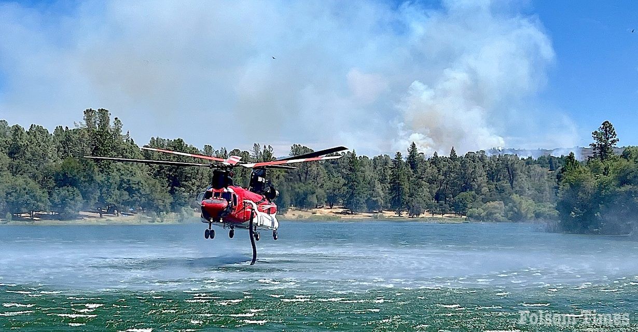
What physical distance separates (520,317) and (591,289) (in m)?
14.4

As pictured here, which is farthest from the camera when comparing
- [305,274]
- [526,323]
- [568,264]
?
[568,264]

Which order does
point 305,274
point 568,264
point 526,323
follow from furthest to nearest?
1. point 568,264
2. point 305,274
3. point 526,323

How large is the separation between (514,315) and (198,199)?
68.1ft

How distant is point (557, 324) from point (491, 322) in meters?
3.64

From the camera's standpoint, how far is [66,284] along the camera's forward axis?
2112 inches

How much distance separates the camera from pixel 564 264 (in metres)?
74.0

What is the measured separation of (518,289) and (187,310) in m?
25.4

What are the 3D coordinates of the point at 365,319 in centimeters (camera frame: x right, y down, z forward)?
(271, 895, 4088)

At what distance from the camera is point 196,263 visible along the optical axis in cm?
7288

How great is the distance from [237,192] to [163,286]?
1223 centimetres

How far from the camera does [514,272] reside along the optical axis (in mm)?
65875

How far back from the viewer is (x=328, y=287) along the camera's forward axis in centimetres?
5344

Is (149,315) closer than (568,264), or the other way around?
(149,315)

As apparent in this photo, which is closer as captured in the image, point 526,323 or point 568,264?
point 526,323

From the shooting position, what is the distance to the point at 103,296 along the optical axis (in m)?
47.6

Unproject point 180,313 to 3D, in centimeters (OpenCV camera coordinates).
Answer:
(-837, 887, 4222)

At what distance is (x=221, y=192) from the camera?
143 feet

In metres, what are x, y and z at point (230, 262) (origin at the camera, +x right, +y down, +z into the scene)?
(-9.52, 10.36, 75.31)

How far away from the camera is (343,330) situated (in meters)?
38.1

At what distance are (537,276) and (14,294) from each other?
4309 cm

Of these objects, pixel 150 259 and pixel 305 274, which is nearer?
pixel 305 274

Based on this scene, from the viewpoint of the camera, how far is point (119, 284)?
178 ft
